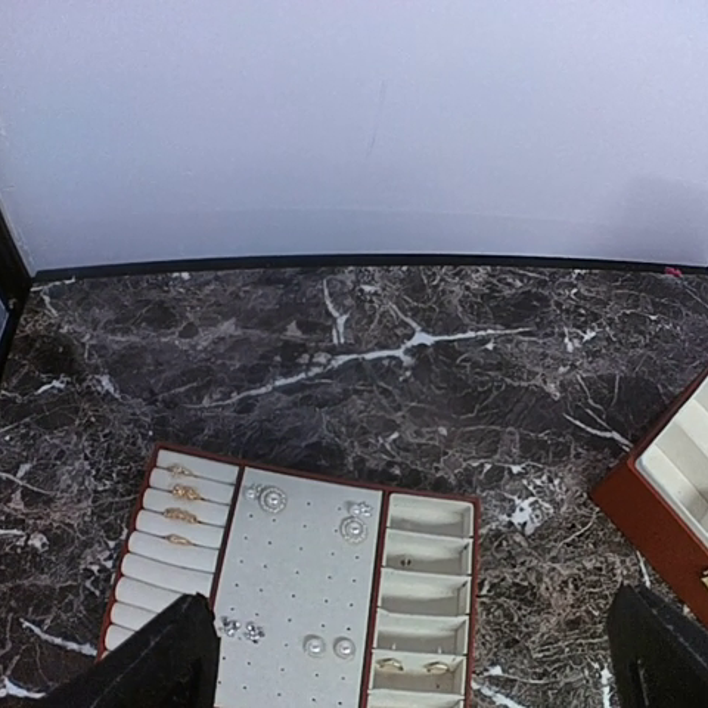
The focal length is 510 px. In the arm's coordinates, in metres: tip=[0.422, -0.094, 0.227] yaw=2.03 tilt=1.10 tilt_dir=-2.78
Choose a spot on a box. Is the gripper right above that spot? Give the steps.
Box: pixel (335, 581)
Going straight down, the gripper lands at: (348, 669)
Gap right in the image ≈ -0.009 m
Gap up in the image ≈ 0.051 m
Image right, in the arm's axes = (cos(yaw), sin(yaw)) = (cos(2.03), sin(2.03)) = (-0.443, 0.896)
Image up, in the arm's axes = (-sin(yaw), cos(yaw)) = (-0.896, -0.443)
Move = gap right · image right + gap up · image up = -0.009 · (-0.443, 0.896) + 0.051 · (-0.896, -0.443) = (-0.042, -0.031) m
New position = tip + move = (0.422, -0.094) + (-0.042, -0.031) = (0.380, -0.125) m
Distance to move = √((-0.042)² + (-0.031)²) = 0.052 m
Lined up (within 0.02 m)? 0.052 ≥ 0.02, so no
